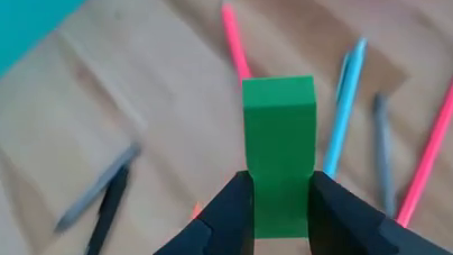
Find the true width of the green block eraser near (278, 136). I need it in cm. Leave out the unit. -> 1.9
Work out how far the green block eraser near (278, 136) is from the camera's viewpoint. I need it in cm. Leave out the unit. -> 9.7
